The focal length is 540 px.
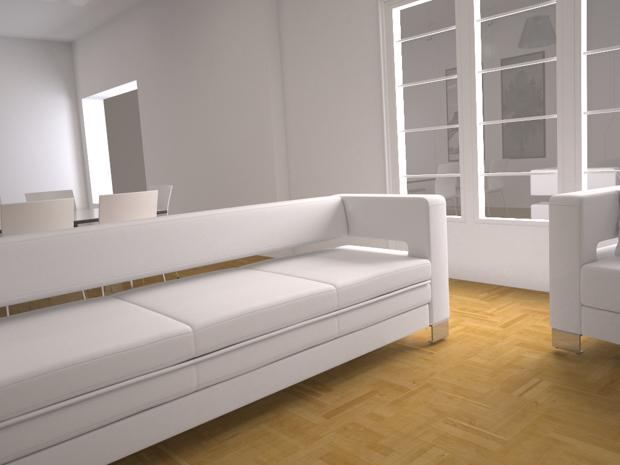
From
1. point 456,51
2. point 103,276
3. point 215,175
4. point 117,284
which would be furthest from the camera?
point 215,175

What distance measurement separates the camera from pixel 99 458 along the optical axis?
1775mm

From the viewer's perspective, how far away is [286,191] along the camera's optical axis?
20.0 ft

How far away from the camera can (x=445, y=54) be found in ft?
14.7

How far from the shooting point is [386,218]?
3.17 metres

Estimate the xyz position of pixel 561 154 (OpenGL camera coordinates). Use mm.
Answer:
(1797, 480, -3835)

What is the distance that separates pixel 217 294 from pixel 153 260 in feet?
1.27

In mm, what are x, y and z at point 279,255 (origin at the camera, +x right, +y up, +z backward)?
(-347, -392, -6091)

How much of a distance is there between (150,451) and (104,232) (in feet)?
3.12

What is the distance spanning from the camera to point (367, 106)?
5103mm

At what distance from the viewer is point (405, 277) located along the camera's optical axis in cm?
282

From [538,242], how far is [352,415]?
2411mm

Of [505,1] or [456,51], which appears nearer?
[505,1]

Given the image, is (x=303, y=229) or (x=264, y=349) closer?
(x=264, y=349)

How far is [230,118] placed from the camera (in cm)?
646

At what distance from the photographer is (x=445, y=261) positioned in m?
3.08

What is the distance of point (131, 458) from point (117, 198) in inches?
95.4

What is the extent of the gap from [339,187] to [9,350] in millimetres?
4013

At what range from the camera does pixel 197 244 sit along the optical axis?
8.82 feet

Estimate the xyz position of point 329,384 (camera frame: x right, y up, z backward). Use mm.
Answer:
(96, -797, -2626)

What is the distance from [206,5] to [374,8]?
2.59m

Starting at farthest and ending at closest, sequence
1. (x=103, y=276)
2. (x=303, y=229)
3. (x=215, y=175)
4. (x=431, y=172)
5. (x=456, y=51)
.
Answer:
1. (x=215, y=175)
2. (x=431, y=172)
3. (x=456, y=51)
4. (x=303, y=229)
5. (x=103, y=276)

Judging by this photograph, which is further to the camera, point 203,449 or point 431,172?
point 431,172
